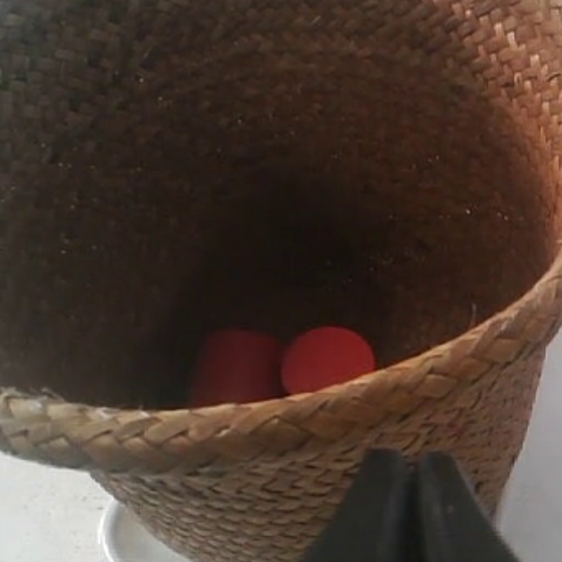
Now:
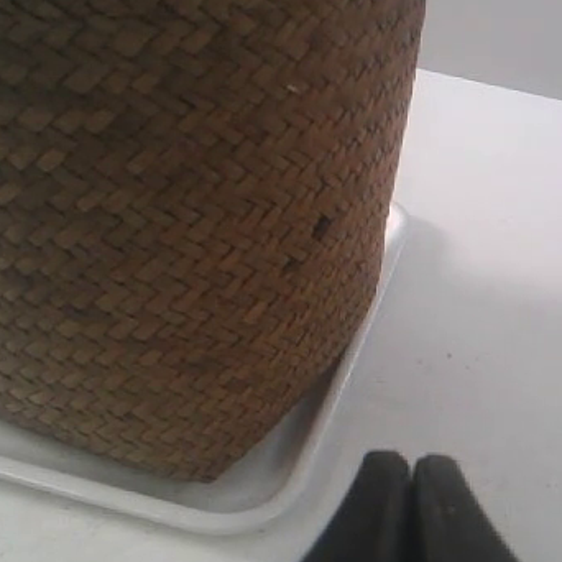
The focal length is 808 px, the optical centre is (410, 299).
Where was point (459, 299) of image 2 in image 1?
out of view
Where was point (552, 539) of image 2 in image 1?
out of view
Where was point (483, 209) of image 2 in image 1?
out of view
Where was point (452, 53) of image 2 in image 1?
out of view
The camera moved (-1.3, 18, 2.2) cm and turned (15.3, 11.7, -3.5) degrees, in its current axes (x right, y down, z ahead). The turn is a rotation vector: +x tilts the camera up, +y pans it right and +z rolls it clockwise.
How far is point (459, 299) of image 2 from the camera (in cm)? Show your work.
In image 1: out of view, so can't triangulate
Depth ≈ 43.8 cm
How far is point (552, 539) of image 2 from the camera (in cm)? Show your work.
In image 1: out of view, so can't triangulate
Depth ≈ 31.7 cm
